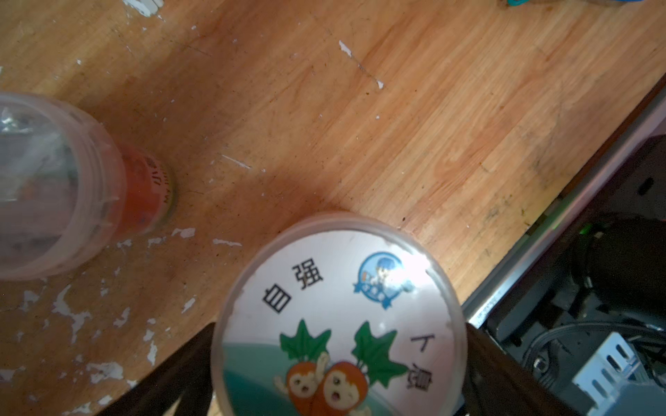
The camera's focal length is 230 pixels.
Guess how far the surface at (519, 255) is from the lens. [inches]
I'd say 6.8 inches.
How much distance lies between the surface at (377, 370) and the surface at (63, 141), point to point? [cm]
My estimate is 13.7 centimeters.
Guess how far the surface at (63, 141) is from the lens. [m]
The depth is 0.089 meters.
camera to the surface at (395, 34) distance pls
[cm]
16.3 centimeters or so.
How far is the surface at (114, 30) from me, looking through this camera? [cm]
15.0 centimeters from the camera.
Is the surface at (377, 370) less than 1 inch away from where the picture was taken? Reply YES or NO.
NO
